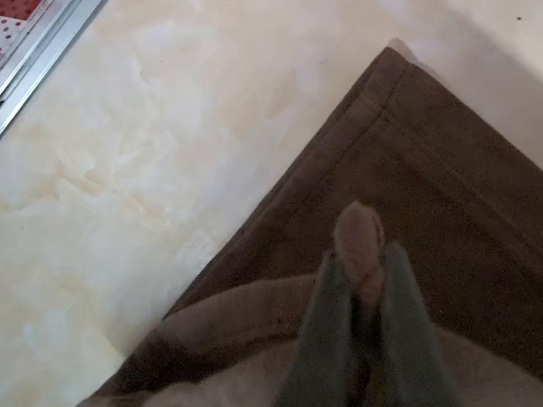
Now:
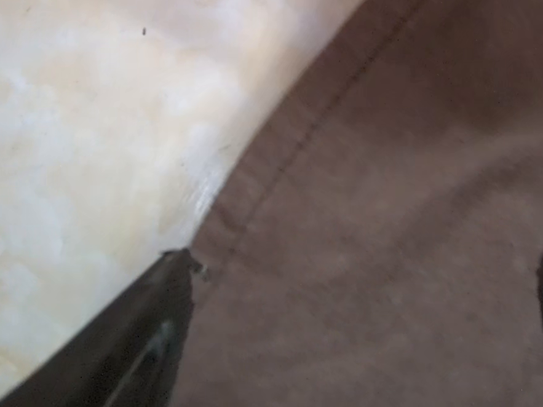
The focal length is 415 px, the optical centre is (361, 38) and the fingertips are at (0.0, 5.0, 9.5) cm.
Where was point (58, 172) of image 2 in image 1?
[209, 68]
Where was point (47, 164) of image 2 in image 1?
[203, 61]
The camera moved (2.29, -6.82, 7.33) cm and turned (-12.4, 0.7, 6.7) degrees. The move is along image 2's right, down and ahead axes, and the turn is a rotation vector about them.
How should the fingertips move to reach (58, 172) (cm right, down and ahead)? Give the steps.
Same point in image 1: (209, 68)
Lens distortion: small
Without the rotation = (209, 68) rotated by (12.4, -0.7, -6.7) degrees = (202, -4)
Shift in y = -4 - 172 = -176 px
Pixels from centre = -4 - 38 = -42 px
Depth = (focal length · move down - pixels from centre · move ahead) / shift = (415 · (-6.82) - (-42) · 7.33) / (-176) = (-2830.3 - (-307.86)) / (-176) = -2522.44 / (-176) = 14.3 cm
Right of the camera ≈ -10.5 cm
Down from the camera ≈ 4.3 cm
From the fingertips = (right, down, depth) - fingertips = (-10.5, 4.3, 14.3) - (0.0, 5.0, 9.5) = (-10.5, -0.7, 4.8) cm
Between the fingers? no
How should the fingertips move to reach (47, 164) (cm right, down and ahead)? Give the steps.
Same point in image 1: (203, 61)
Lens distortion: small
Without the rotation = (203, 61) rotated by (12.4, -0.7, -6.7) degrees = (195, -10)
Shift in y = -10 - 164 = -174 px
Pixels from centre = -10 - 38 = -48 px
Depth = (focal length · move down - pixels from centre · move ahead) / shift = (415 · (-6.82) - (-48) · 7.33) / (-174) = (-2830.3 - (-351.84)) / (-174) = -2478.46 / (-174) = 14.2 cm
Right of the camera ≈ -10.8 cm
Down from the camera ≈ 4.1 cm
From the fingertips = (right, down, depth) - fingertips = (-10.8, 4.1, 14.2) - (0.0, 5.0, 9.5) = (-10.8, -0.9, 4.7) cm
Between the fingers? no
